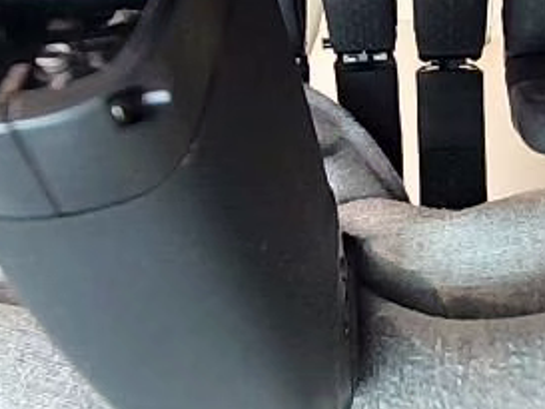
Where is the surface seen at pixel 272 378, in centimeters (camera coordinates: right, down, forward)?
(0.0, 2.0, 7.6)

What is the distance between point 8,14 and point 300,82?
0.030 meters

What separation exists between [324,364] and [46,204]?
41 millimetres

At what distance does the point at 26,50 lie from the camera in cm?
5.9

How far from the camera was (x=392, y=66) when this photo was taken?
0.475 ft

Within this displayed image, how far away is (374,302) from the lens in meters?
0.094

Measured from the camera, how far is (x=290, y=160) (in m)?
0.068

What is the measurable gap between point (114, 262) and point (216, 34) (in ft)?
0.073

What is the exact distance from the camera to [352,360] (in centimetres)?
8.6

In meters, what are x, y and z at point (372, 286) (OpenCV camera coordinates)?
(0.016, 0.013, 0.098)

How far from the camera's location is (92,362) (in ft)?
0.235

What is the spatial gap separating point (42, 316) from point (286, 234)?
25mm

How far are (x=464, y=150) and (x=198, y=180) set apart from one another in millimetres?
104

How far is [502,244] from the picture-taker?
90 mm

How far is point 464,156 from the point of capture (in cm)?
14.4

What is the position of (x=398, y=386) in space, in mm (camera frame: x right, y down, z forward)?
(18, 25, 86)

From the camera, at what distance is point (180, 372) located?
0.072m
